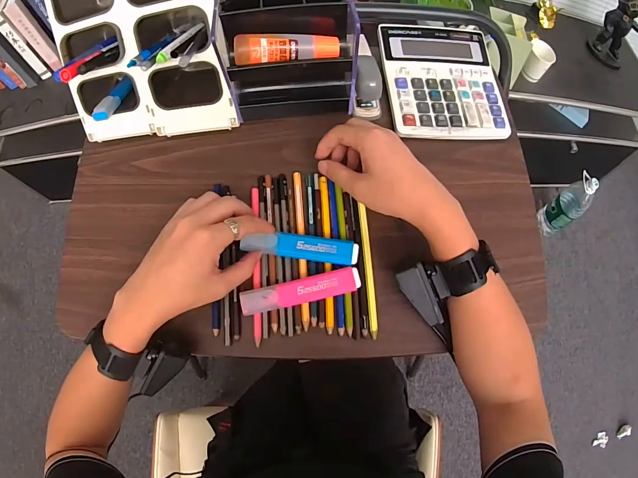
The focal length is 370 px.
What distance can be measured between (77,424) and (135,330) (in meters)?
0.127

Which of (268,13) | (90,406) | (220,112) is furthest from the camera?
(220,112)

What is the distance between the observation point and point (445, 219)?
0.311 metres

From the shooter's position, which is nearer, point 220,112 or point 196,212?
point 196,212

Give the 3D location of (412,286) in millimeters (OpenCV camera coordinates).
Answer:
(88, 44, 332)

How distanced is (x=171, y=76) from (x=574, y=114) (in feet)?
3.452

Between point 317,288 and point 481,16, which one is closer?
point 317,288

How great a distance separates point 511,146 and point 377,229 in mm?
218

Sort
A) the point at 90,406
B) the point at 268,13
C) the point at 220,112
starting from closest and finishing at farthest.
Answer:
the point at 90,406, the point at 268,13, the point at 220,112

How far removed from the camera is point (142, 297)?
0.916ft

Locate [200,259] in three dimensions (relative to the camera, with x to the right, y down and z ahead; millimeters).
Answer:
(-98, 18, 294)

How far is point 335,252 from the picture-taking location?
36.4cm

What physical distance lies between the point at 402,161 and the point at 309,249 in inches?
4.92

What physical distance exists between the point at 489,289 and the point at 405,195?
0.115 meters

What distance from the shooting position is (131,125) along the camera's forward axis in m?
0.390

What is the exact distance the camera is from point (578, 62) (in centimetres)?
75.6

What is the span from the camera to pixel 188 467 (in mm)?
580

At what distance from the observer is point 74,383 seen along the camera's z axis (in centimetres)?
27.3

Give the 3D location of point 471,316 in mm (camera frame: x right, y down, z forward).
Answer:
(142, 71, 310)

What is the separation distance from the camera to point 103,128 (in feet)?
1.289

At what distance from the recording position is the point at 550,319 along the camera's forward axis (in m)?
1.099

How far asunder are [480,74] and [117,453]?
1326 millimetres

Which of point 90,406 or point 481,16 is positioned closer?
point 90,406
